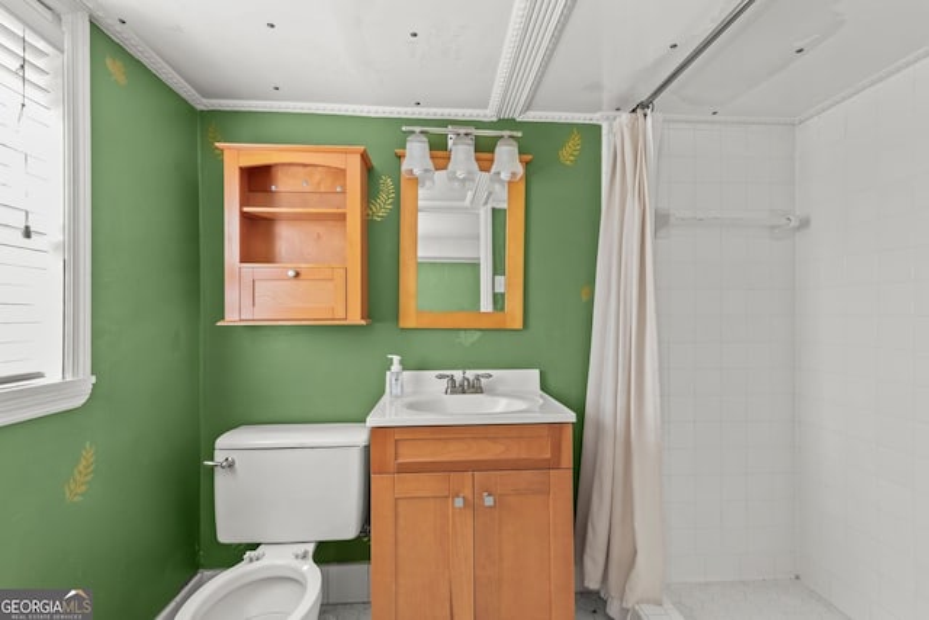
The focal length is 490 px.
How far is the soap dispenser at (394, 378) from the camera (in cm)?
207.0
